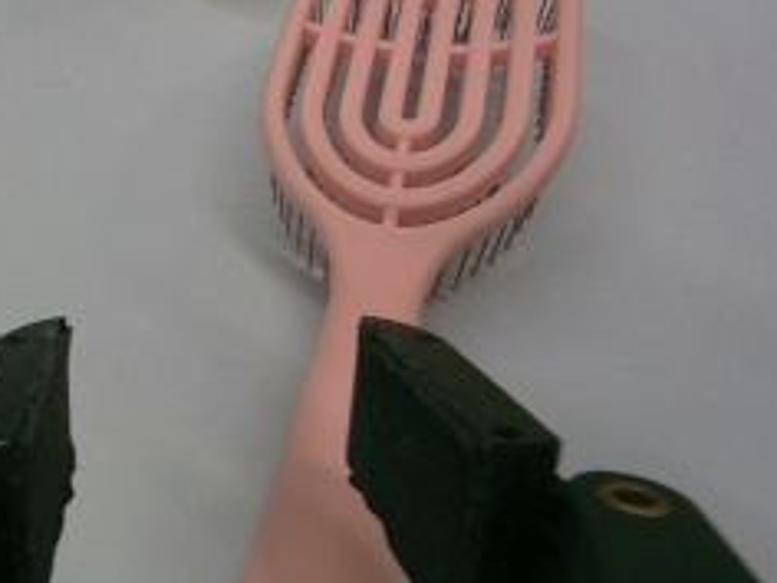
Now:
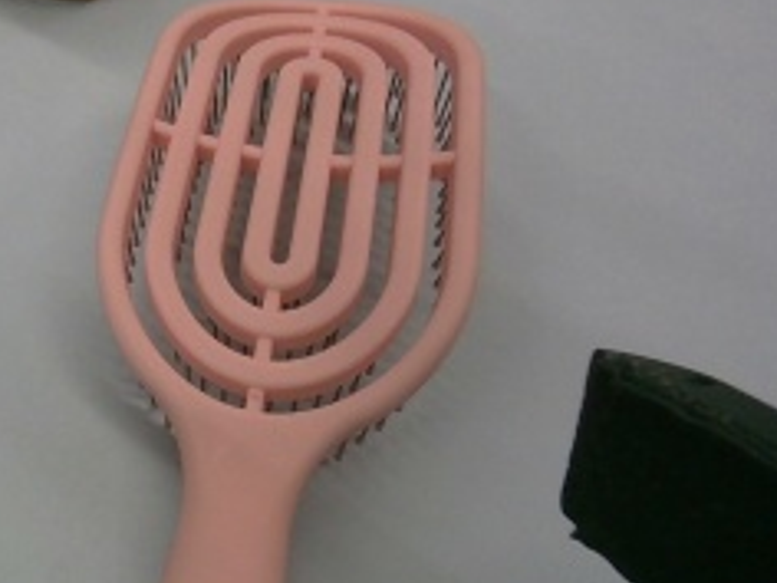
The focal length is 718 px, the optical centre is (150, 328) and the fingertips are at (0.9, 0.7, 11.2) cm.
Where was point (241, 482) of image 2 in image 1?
[381, 274]
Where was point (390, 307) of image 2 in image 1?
[501, 146]
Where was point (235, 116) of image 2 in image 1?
[370, 21]
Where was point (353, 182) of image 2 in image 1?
[470, 64]
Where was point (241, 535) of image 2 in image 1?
[382, 307]
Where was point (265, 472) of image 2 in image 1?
[399, 267]
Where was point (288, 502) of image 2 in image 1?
[419, 288]
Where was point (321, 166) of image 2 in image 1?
[442, 54]
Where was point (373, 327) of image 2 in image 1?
[487, 161]
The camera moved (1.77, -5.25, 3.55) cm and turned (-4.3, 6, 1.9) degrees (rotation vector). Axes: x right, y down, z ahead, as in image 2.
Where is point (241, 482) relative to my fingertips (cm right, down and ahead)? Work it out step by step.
Same point in image 1: (381, 274)
Lens distortion: small
Without the rotation = (381, 274) rotated by (4.3, -6, -1.9) degrees = (299, 215)
Parallax in y = 215 - 482 = -267 px
Pixels from centre = 215 - 328 = -113 px
Depth = (focal length * move down - pixels from centre * move ahead) / parallax = (718 * (-5.25) - (-113) * 3.55) / (-267) = (-3769.5 - (-401.15)) / (-267) = -3368.35 / (-267) = 12.6 cm
Right of the camera = (x - centre x) * depth / focal length = (241 - 150) * 12.6 / 718 = 1.6 cm
Down from the camera = (y - centre y) * depth / focal length = (482 - 328) * 12.6 / 718 = 2.7 cm
From the fingertips = (right, down, depth) - fingertips = (1.6, 2.7, 12.6) - (0.9, 0.7, 11.2) = (0.7, 2.0, 1.4) cm
Would the fingertips close on that exact spot? no
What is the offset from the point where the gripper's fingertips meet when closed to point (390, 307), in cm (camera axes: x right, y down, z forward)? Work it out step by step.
Same point in image 1: (501, 146)
Lens distortion: small
Without the rotation = (501, 146) rotated by (4.3, -6, -1.9) degrees = (412, 87)
Parallax in y = 87 - 307 = -220 px
Pixels from centre = 87 - 328 = -241 px
Depth = (focal length * move down - pixels from centre * move ahead) / parallax = (718 * (-5.25) - (-241) * 3.55) / (-220) = (-3769.5 - (-855.55)) / (-220) = -2913.95 / (-220) = 13.2 cm
Right of the camera = (x - centre x) * depth / focal length = (390 - 150) * 13.2 / 718 = 4.4 cm
Down from the camera = (y - centre y) * depth / focal length = (307 - 328) * 13.2 / 718 = -0.4 cm
From the fingertips = (right, down, depth) - fingertips = (4.4, -0.4, 13.2) - (0.9, 0.7, 11.2) = (3.5, -1.1, 2.0) cm
Would the fingertips close on that exact spot? no
